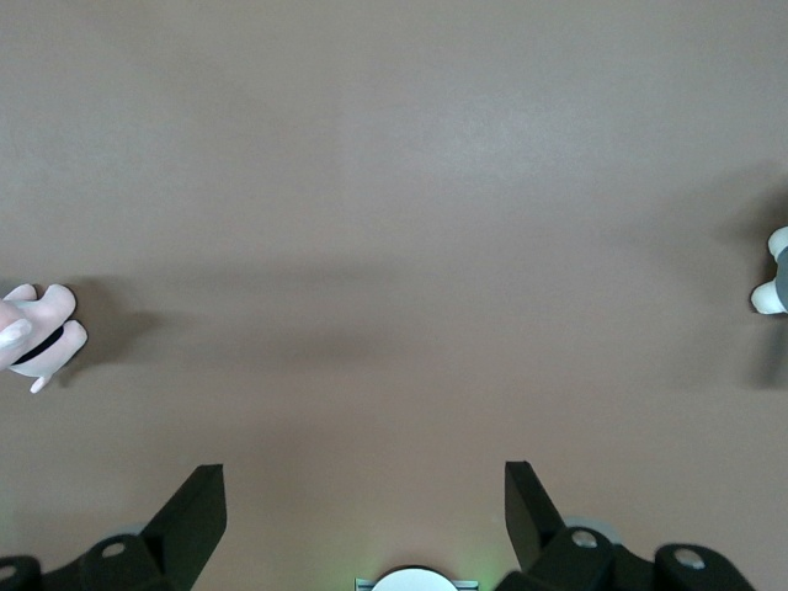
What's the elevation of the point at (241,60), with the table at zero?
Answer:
0.0cm.
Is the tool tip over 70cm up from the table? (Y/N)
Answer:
N.
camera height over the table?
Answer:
61.4cm.
